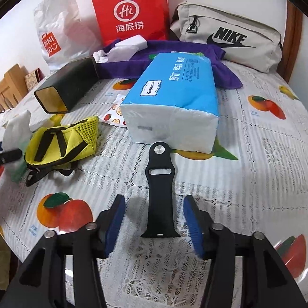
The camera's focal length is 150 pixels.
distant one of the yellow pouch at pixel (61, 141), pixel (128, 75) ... pixel (128, 75)
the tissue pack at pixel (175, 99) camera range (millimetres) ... 115
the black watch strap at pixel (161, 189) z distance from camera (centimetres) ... 13
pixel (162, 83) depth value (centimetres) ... 13
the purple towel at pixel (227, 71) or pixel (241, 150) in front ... pixel (241, 150)
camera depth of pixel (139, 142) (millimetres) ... 162
